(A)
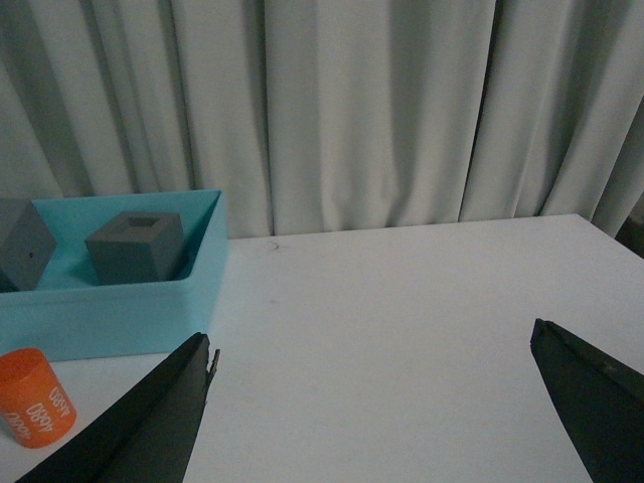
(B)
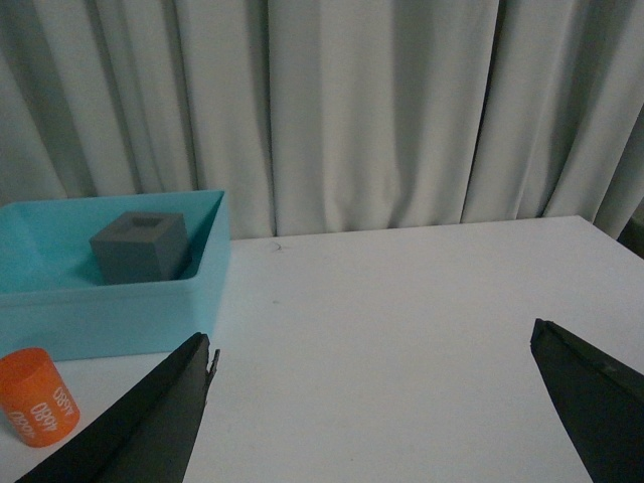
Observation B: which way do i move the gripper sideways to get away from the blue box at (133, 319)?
right
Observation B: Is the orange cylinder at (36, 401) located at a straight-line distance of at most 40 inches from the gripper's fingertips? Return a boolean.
true
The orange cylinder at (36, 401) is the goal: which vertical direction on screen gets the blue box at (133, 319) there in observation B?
down
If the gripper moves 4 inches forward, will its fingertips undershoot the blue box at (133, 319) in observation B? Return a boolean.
true
